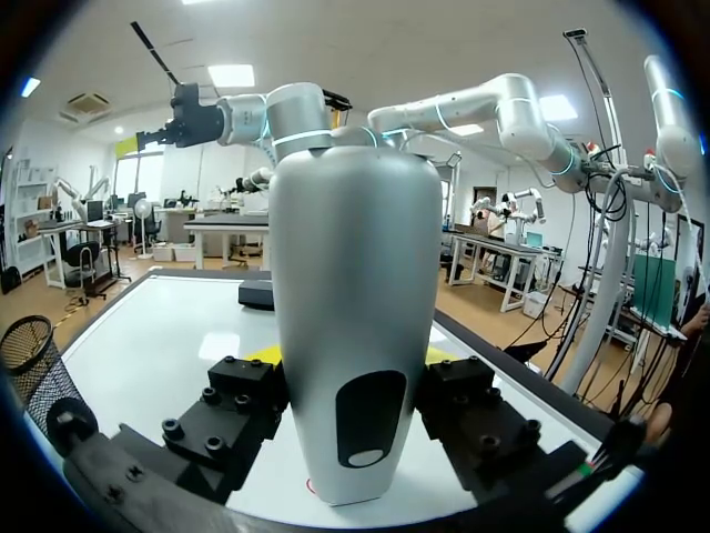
Prompt: Work out which of the spot at pixel x=186, y=161 and the spot at pixel x=204, y=89 is closer to the camera.
Response: the spot at pixel x=204, y=89

Prompt: Work out which of the spot at pixel x=224, y=221 and the spot at pixel x=497, y=190 is closer to the camera.
Response: the spot at pixel x=224, y=221

Prompt: Work out which of the spot at pixel x=489, y=205 and the spot at pixel x=395, y=93 is closer to the camera.
Response: the spot at pixel x=395, y=93

Prompt: distance from the spot at pixel x=186, y=161 to the spot at pixel x=497, y=190?
Response: about 7.54 m

